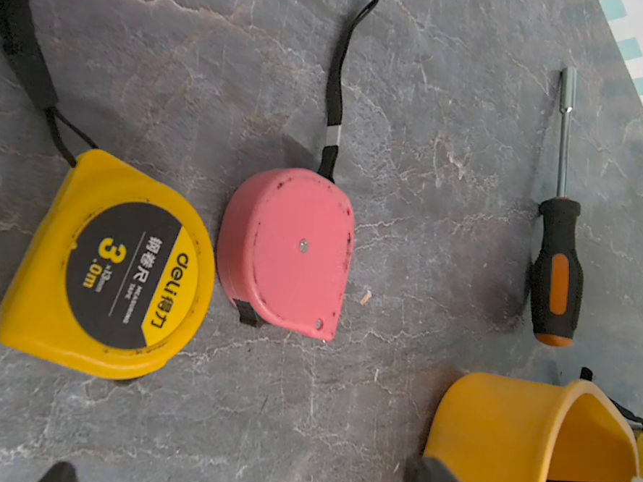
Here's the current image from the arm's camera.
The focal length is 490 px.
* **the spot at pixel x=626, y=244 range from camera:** 549 millimeters.
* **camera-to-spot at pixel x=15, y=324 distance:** 113 millimeters.
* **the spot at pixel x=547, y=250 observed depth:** 380 millimeters.
